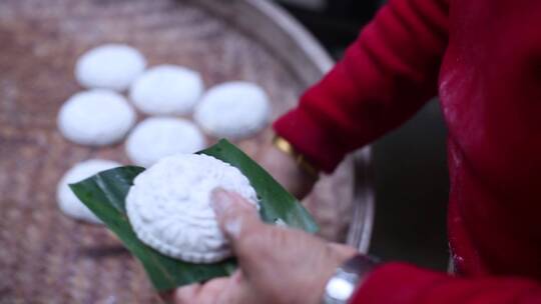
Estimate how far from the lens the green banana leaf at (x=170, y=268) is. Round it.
56cm.
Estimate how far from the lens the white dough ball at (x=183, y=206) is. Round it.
55cm.
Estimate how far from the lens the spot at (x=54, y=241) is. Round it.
80cm.
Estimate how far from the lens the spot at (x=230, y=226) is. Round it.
53cm.
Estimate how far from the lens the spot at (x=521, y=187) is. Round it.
53cm.
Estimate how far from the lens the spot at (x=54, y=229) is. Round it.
81cm.
